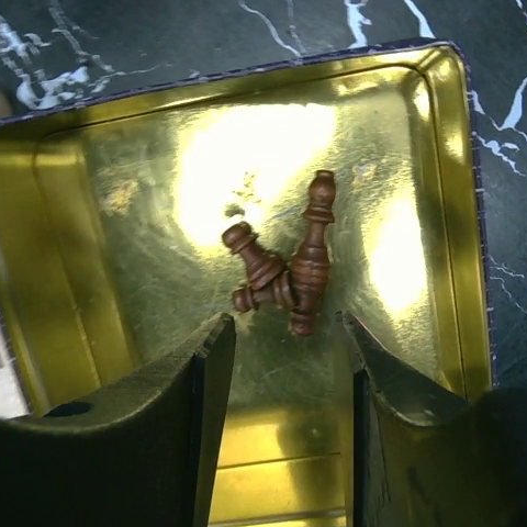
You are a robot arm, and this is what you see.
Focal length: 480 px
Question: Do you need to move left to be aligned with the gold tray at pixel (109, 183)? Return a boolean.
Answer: true

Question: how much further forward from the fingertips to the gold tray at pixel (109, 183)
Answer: The gold tray at pixel (109, 183): 7.7 centimeters.

